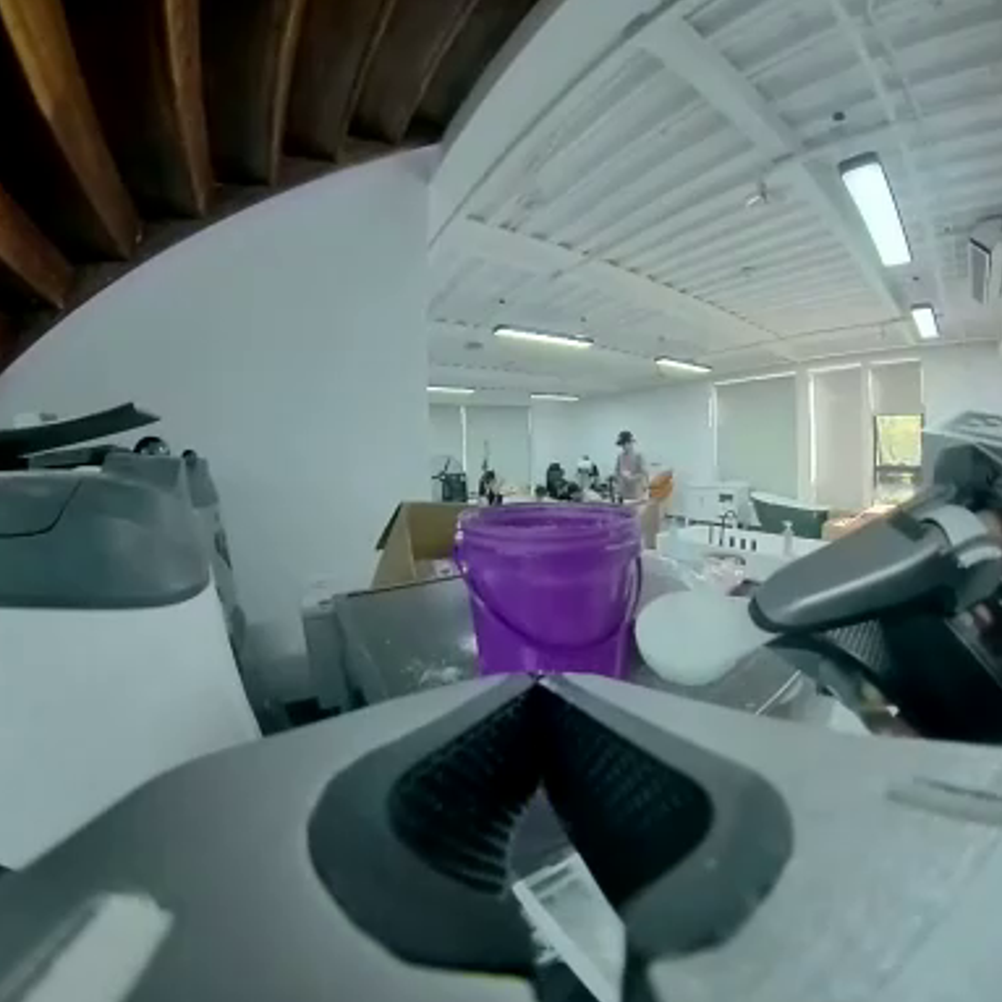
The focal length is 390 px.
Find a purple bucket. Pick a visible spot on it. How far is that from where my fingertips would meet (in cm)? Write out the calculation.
Where the fingertips would meet: pixel (556, 660), depth ~ 11.0 cm
Purple bucket: pixel (542, 589), depth ~ 28.0 cm
Forward = object depth - fingertip depth = 28.0 - 11.0 = 17.0 cm
Right of the fingertips ~ 0.2 cm
Down from the fingertips ~ 2.7 cm
Straight-line distance = sqrt(forward**2 + right**2 + down**2) = sqrt(17.0**2 + 0.2**2 + 2.7**2) = 17.2 cm
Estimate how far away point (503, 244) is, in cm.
239.6
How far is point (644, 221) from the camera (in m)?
2.222
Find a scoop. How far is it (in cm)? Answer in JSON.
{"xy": [712, 634], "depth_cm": 14.4}
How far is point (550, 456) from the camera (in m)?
5.150
